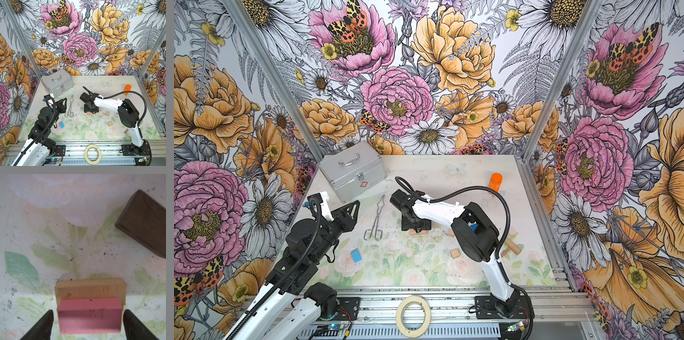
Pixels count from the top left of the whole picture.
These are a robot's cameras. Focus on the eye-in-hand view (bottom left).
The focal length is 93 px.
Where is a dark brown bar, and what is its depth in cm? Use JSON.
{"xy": [152, 224], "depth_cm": 8.0}
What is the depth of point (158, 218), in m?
0.079
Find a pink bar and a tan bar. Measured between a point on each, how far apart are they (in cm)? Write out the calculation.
Pink bar: at (89, 316), depth: about 8.7 cm
Tan bar: at (89, 288), depth: about 9.7 cm
Offset across the image: about 2.1 cm
Depth offset = 9.7 - 8.7 = 1.0 cm
Total distance = sqrt(offset across the image^2 + depth offset^2) = sqrt(2.1^2 + 1.0^2) = 2.3 cm
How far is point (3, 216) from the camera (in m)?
0.093
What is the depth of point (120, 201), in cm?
8.9
